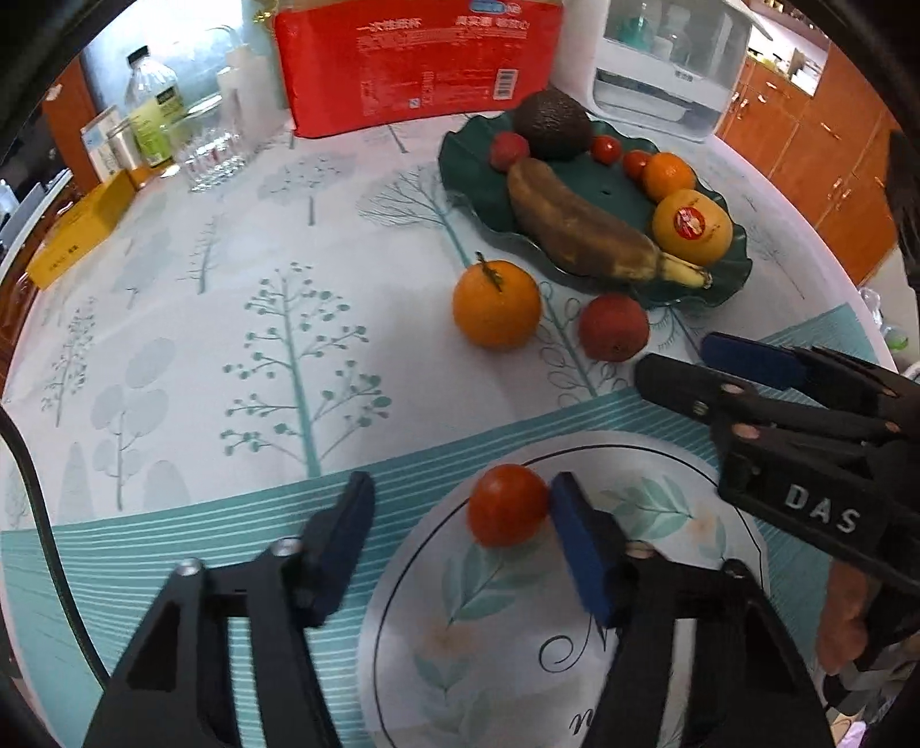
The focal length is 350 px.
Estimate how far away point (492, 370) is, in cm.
15.9
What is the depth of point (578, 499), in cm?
9.6
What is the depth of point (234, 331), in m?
0.165
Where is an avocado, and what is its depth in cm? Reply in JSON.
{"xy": [554, 123], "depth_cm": 20.3}
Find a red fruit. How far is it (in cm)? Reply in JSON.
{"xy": [614, 323], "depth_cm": 14.2}
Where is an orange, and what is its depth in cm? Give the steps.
Position in the image: (496, 300)
Endpoints: (454, 292), (540, 317)
Apparent size = sqrt((540 - 454)**2 + (317 - 292)**2) = 90 px
Physical size ~ 3.8 cm
Depth = focal length * physical size / apparent size = 350 * 3.8 / 90 = 14.8 cm
